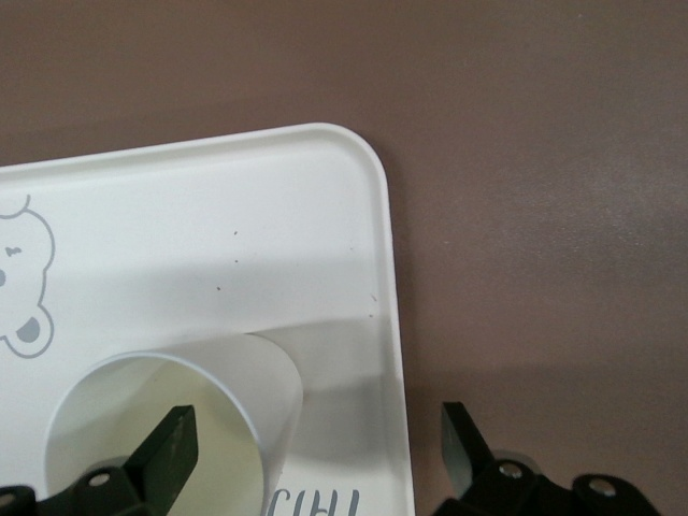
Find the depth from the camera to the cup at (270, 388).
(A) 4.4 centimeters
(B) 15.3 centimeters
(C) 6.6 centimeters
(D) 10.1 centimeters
(B)
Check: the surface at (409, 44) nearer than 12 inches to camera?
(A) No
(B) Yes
(B)
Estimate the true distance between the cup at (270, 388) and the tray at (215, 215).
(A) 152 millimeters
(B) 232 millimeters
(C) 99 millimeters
(C)
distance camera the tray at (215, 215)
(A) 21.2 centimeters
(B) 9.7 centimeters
(A)
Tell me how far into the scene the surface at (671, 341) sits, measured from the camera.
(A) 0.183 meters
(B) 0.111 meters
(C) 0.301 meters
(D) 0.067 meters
(A)
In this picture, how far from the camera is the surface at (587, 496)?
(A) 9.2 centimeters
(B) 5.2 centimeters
(A)
